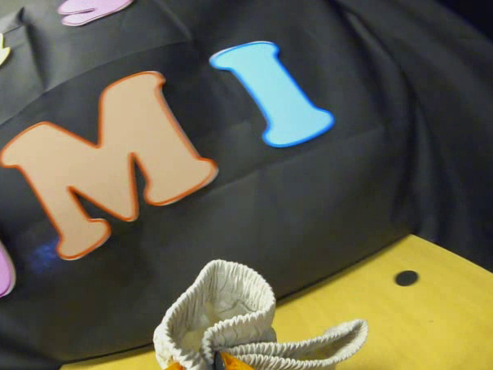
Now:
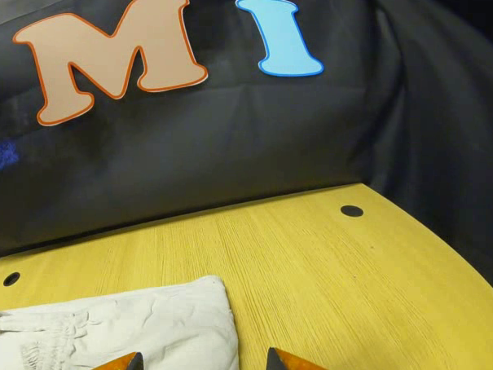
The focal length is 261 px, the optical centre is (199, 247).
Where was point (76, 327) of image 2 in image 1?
out of view
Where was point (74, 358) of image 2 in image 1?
out of view
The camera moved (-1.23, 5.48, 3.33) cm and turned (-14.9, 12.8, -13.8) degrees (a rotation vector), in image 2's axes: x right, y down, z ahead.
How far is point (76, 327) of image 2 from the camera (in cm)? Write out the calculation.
Same point in image 1: out of view, so can't triangulate
Estimated depth ~ 37.7 cm
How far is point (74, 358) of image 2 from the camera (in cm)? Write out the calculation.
Same point in image 1: out of view, so can't triangulate
Estimated depth ~ 32.1 cm
